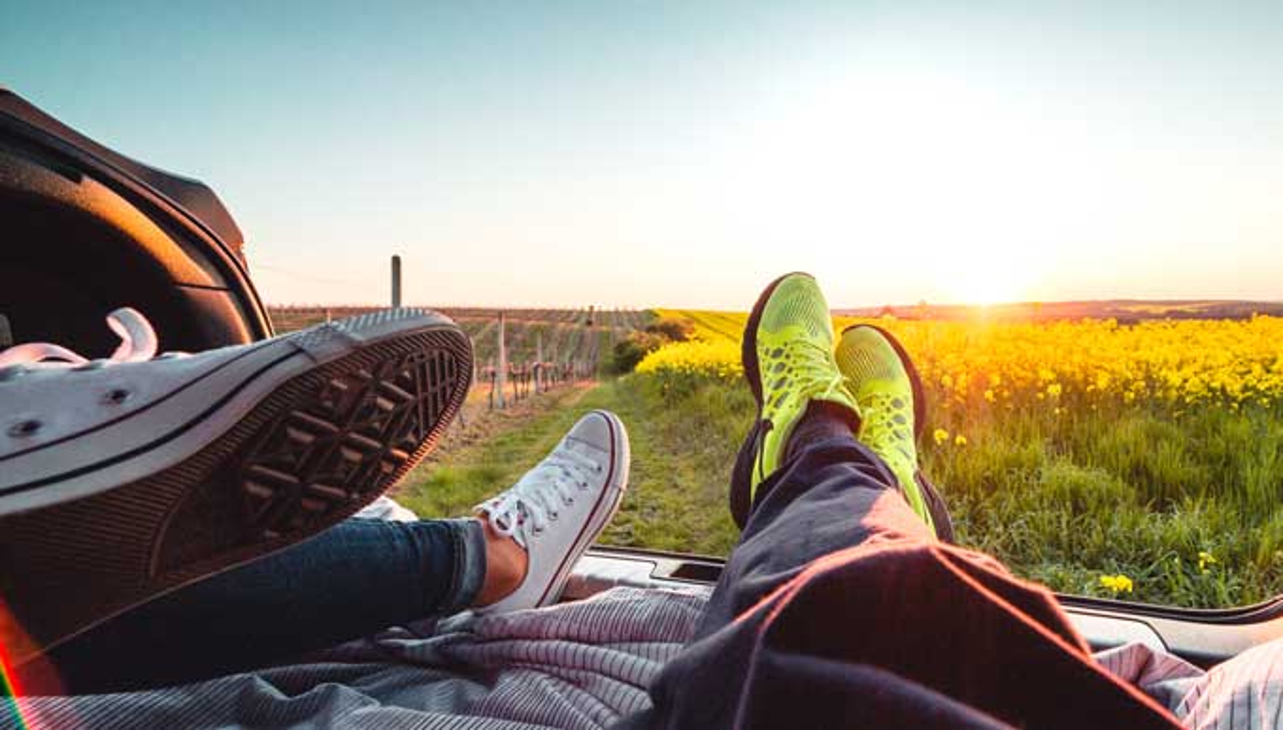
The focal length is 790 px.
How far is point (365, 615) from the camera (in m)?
0.48
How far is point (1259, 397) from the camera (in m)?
1.16
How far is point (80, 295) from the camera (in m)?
0.56
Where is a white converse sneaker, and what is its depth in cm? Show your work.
Location: (561, 508)
Edges: (502, 612), (614, 414)
Apparent size = √((614 − 502)² + (612 − 414)²) = 227 px
True size ≈ 19.7 cm
Distance from the camera = focal length × true size / apparent size = 790 × 19.7 / 227 = 68.6 cm
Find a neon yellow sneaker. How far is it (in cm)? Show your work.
Location: (783, 378)
Edges: (742, 527), (808, 274)
Apparent size = √((808 − 742)² + (527 − 274)²) = 261 px
True size ≈ 27.9 cm
Distance from the camera = focal length × true size / apparent size = 790 × 27.9 / 261 = 84.4 cm
